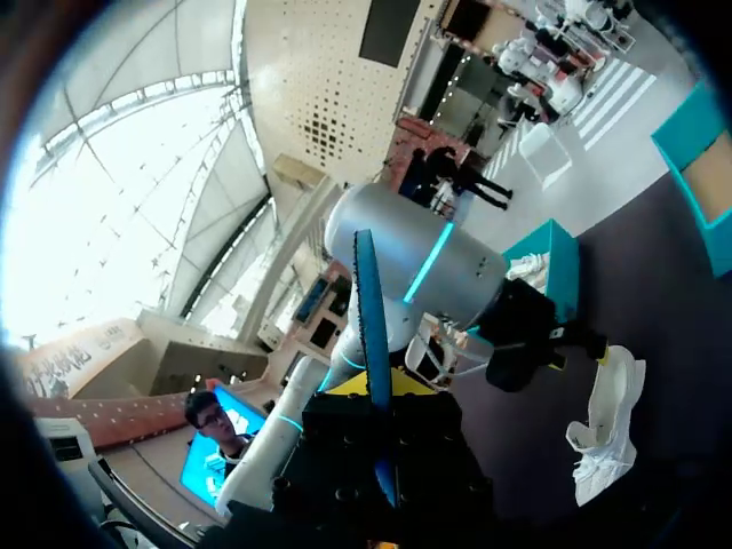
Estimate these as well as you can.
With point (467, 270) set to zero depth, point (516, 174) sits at 2.85 meters.
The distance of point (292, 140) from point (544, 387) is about 8.55 meters.
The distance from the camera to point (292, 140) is 6.57 meters.
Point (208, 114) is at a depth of 3.92 meters.
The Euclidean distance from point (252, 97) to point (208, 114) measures 1.73 meters.
